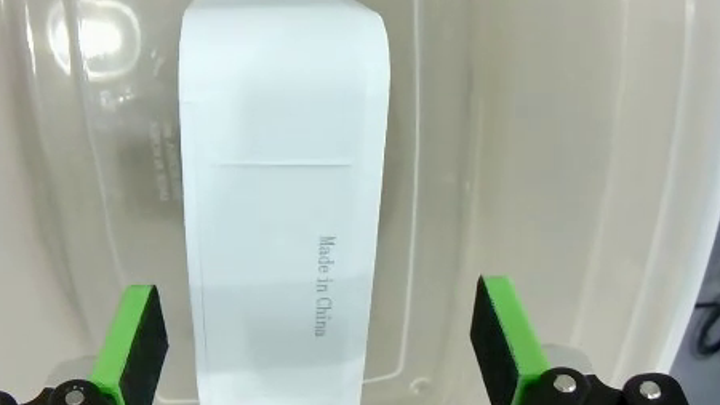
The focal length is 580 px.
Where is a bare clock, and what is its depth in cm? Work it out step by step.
Location: (282, 215)
Edge pixels: (184, 219), (378, 219)
Size in the image = 378 - 184 = 194 px
True size ≈ 4.5 cm
Depth = focal length × true size / size in the image = 580 × 4.5 / 194 = 13.5 cm
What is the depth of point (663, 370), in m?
0.139
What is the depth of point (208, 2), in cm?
15.0
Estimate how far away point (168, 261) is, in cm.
21.3
